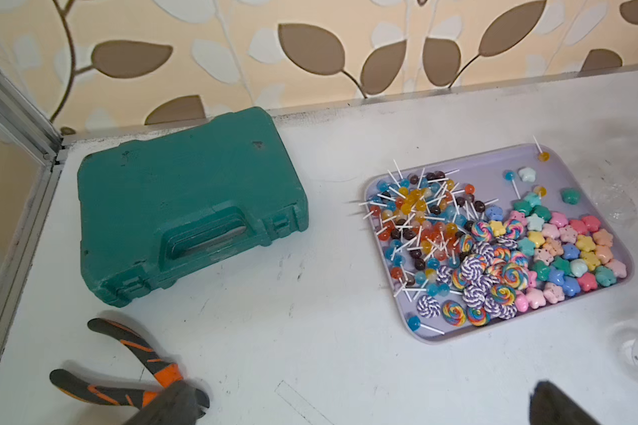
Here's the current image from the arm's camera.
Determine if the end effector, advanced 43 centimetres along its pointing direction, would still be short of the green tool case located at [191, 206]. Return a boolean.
false
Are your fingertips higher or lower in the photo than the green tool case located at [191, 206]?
lower
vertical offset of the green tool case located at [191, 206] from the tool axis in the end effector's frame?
down 8.6 centimetres
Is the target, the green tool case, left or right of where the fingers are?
left
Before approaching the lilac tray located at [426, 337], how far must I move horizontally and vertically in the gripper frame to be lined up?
right 7.0 centimetres; down 20.1 centimetres
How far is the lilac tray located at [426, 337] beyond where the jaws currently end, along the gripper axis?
21.3 centimetres
